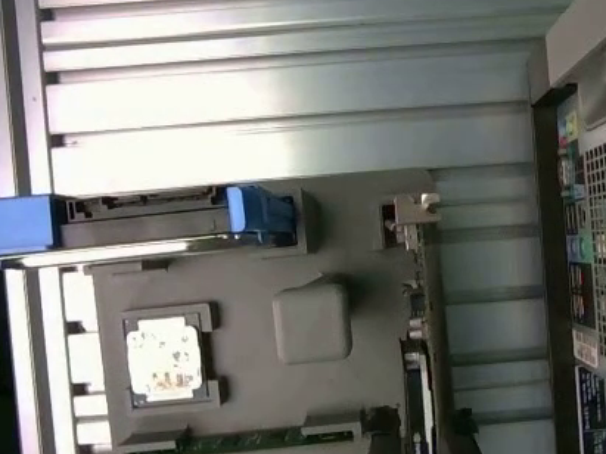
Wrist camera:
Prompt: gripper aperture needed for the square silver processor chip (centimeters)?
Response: About 4.5 cm.

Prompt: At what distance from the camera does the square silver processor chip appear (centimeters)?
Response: About 35.3 cm.

